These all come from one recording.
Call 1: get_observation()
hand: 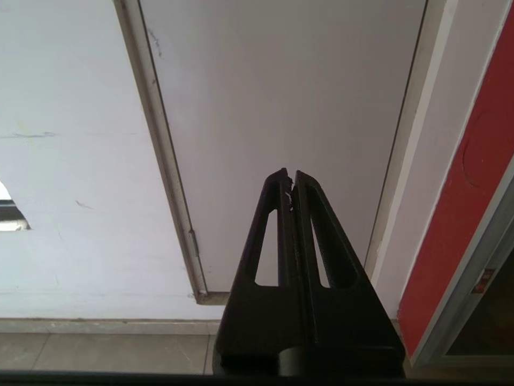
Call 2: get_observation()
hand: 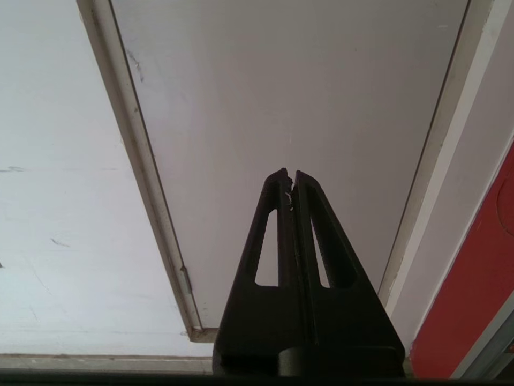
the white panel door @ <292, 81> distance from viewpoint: 55.9 cm
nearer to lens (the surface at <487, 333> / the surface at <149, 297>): The surface at <487, 333>
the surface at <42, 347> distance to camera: 112.3 cm
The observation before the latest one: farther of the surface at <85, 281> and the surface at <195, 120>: The surface at <85, 281>
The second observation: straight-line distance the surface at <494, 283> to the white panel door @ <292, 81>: 50.9 cm
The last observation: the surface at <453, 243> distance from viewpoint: 72.9 cm
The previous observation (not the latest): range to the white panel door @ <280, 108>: 73.4 cm
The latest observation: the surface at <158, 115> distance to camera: 60.9 cm
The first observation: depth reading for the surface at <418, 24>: 62.0 cm
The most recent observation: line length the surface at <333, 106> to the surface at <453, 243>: 40.9 cm
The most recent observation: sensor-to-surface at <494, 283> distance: 61.6 cm
